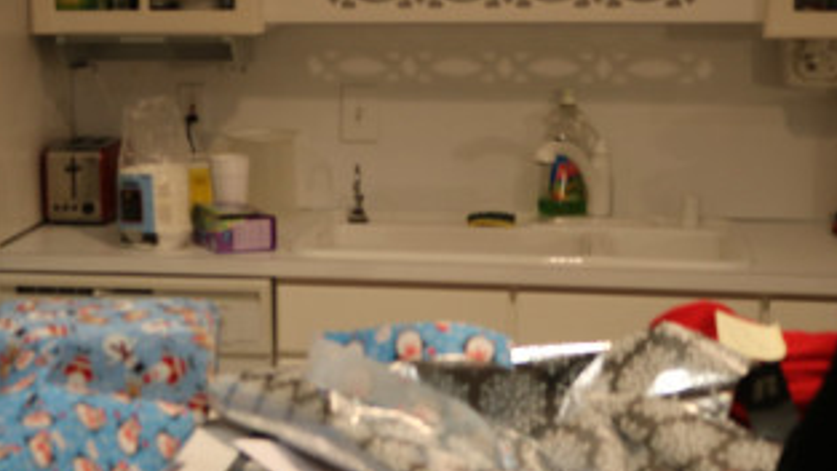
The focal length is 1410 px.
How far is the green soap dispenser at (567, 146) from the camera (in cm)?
348.4
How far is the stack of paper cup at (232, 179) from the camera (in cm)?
330.3
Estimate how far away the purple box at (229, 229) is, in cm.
315.2
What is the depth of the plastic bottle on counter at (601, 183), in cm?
349.0
